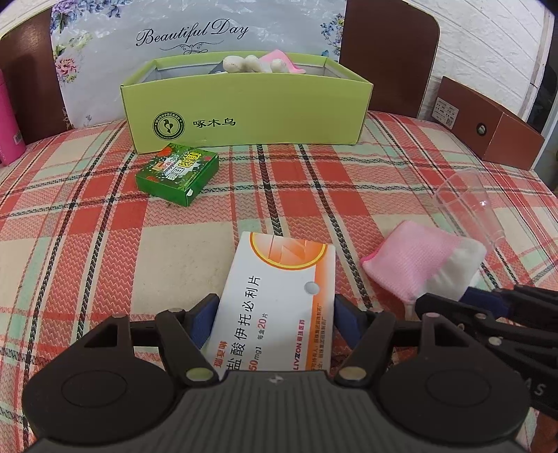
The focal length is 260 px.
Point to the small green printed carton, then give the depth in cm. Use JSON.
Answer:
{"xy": [176, 173], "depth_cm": 21.8}

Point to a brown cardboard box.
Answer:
(488,129)

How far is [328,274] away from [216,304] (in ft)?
0.22

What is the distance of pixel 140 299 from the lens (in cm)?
15.7

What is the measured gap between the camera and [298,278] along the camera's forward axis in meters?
0.15

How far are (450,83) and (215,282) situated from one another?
0.58m

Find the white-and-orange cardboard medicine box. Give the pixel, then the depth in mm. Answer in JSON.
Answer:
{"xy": [279, 296], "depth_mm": 138}

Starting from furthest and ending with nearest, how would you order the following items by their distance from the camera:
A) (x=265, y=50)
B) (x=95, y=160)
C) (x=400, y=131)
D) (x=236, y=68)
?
(x=400, y=131)
(x=265, y=50)
(x=95, y=160)
(x=236, y=68)

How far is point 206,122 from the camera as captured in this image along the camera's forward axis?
0.835ft

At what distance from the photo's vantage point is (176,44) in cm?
29.2

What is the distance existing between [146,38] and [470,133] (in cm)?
59.2

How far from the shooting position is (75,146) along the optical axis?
11.09 inches

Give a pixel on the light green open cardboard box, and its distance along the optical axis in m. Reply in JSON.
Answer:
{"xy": [244, 115], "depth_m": 0.258}

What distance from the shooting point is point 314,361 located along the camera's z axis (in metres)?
0.12

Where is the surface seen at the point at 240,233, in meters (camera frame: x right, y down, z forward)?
(-0.028, -0.002, 0.202)

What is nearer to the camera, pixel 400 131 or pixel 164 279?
pixel 164 279

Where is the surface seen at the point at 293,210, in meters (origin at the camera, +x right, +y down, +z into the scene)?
(0.015, -0.022, 0.224)

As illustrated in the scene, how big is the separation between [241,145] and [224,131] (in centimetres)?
2.7

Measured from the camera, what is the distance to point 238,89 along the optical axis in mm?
231

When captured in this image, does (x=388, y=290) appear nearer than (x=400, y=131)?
Yes

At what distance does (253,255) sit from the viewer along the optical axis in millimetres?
156
